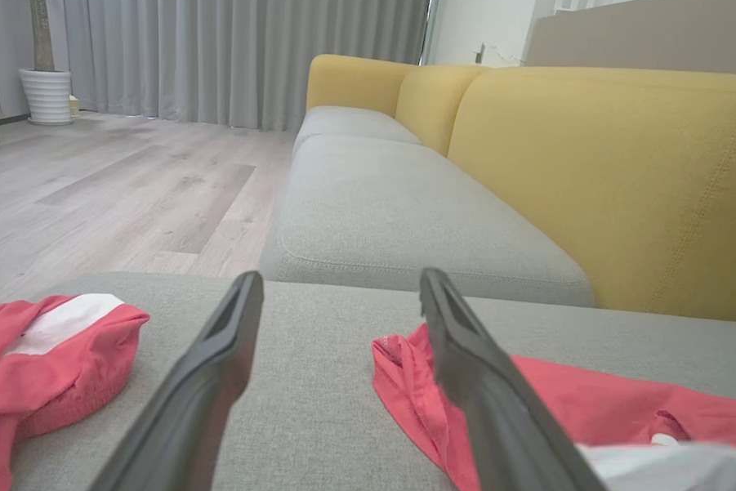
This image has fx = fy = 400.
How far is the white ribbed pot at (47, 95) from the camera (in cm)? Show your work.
Real size ≈ 28.4 cm
Endpoints: (26, 97), (68, 95)
Size in pixels = √((68 - 26)² + (97 - 95)²) = 42 px
Distance = focal length × real size / size in pixels = 400 × 28.4 / 42 = 270.5 cm
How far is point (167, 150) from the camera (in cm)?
250.2
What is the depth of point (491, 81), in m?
1.32
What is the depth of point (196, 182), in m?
1.97
